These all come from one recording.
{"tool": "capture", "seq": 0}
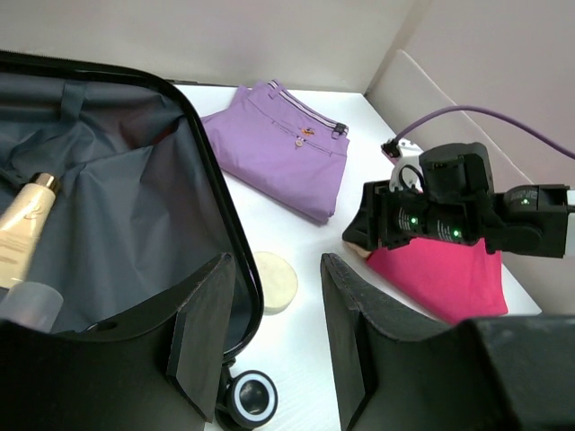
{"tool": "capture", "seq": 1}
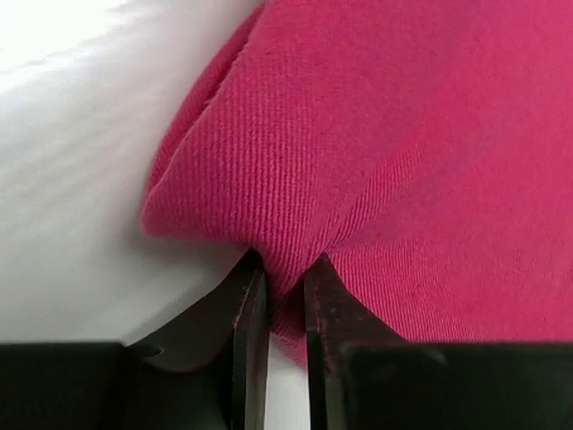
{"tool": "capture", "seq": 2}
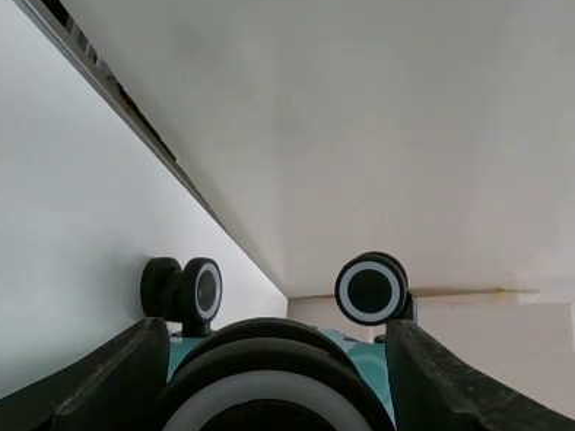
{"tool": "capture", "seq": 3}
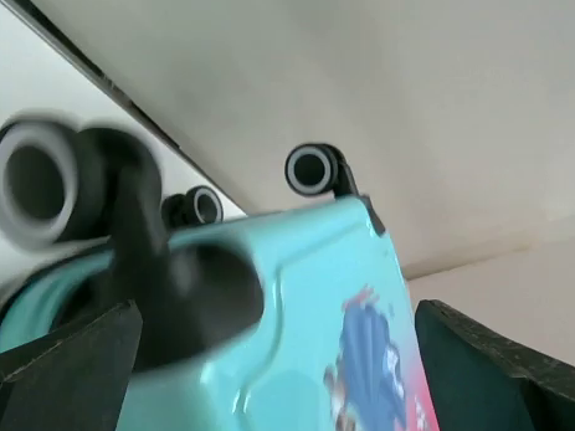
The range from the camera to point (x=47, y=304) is 200 mm.
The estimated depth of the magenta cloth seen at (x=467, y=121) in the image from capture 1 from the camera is 174 mm.
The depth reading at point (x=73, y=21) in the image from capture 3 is 475 mm.
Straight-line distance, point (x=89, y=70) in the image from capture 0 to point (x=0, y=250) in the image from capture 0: 243 mm.
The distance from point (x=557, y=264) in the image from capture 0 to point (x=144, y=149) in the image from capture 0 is 817 mm.
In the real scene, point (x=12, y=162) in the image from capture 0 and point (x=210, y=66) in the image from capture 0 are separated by 413 mm, point to point.
